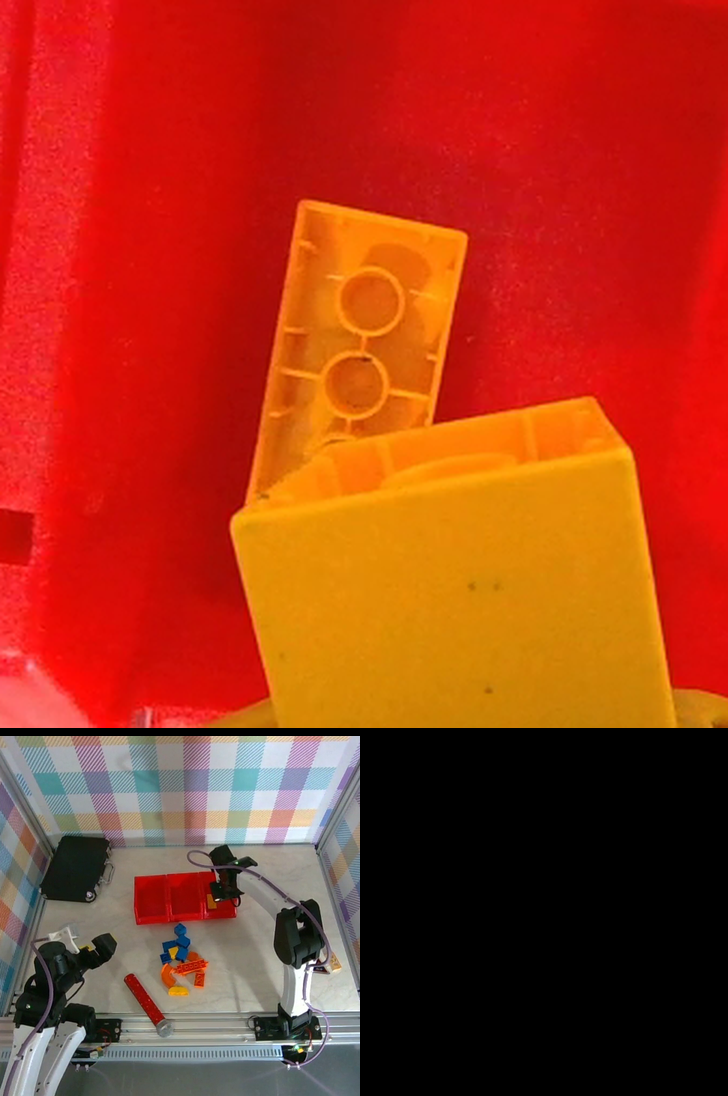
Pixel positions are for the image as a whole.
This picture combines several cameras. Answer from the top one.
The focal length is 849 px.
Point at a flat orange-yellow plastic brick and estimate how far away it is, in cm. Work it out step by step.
Position in the image: (356, 343)
Edges: (274, 349), (439, 380)
Size in the image = sqrt((439 - 274)^2 + (380 - 349)^2) = 168 px
Actual size ≈ 3.1 cm
Distance = focal length * actual size / size in the image = 849 * 3.1 / 168 = 15.7 cm
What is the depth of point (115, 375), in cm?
12.2
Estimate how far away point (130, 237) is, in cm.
11.8
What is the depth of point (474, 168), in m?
0.178
